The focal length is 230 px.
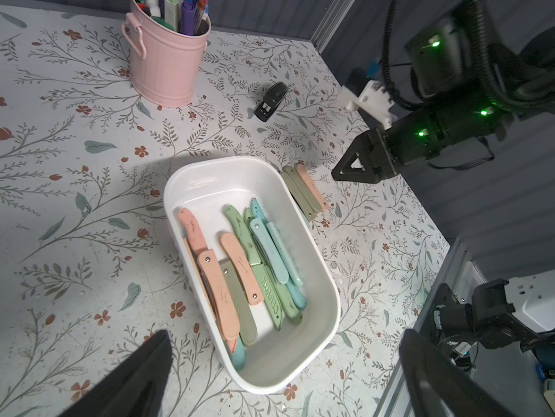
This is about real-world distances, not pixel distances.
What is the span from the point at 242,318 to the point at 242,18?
62.4cm

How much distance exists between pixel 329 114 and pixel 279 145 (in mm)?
222

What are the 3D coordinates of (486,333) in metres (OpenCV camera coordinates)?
(0.361, 0.201, 0.390)

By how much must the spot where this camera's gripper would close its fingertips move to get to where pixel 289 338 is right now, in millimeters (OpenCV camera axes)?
(12, 108, 208)

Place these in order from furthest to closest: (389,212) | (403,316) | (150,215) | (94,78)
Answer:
1. (389,212)
2. (403,316)
3. (94,78)
4. (150,215)

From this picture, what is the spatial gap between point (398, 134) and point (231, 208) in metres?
0.249

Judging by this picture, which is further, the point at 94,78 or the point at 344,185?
the point at 344,185

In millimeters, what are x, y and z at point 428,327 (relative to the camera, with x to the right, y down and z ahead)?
(301, 222, 453)

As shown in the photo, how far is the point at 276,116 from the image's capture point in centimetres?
49.7

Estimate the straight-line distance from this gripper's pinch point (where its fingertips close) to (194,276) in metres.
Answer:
0.158

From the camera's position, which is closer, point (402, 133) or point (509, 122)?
point (509, 122)

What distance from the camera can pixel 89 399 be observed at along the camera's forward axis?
0.064 meters

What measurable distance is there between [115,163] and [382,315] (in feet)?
1.542

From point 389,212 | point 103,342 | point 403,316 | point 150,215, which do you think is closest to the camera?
point 103,342

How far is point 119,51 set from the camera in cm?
37.0

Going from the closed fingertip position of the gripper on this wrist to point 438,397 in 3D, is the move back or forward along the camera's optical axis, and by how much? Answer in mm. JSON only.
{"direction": "back", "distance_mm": 23}

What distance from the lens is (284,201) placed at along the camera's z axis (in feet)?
1.148

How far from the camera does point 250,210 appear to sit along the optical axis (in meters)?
0.361

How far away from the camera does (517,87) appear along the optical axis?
8.31 inches

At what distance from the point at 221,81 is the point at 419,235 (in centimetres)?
56.6

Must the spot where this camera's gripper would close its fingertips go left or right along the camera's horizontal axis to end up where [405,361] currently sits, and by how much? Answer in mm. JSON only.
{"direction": "right", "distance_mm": 47}

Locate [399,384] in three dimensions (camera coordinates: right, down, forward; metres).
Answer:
(0.197, 0.267, 0.370)

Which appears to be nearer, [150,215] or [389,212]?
[150,215]

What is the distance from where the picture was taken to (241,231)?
33.9cm

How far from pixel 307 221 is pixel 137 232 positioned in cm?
25.5

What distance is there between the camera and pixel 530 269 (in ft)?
1.911

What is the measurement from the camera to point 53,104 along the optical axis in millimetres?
294
